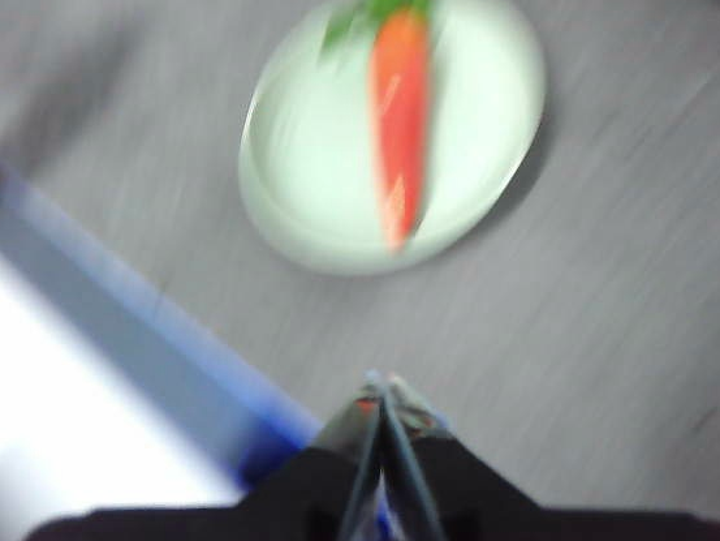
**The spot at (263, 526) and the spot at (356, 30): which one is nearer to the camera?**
The spot at (263, 526).

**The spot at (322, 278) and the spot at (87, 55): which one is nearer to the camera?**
The spot at (322, 278).

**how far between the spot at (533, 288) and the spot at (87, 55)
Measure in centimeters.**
44 centimeters.

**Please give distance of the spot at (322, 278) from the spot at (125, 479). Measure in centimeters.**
17 centimeters.

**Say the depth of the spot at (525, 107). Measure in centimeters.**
37 centimeters.

